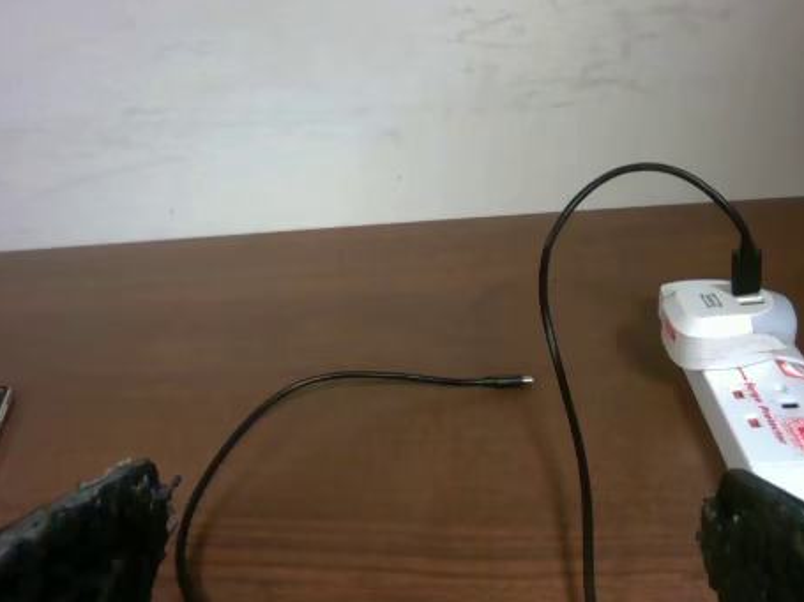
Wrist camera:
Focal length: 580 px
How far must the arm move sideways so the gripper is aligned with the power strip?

17.2 centimetres right

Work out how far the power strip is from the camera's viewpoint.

28.2 centimetres

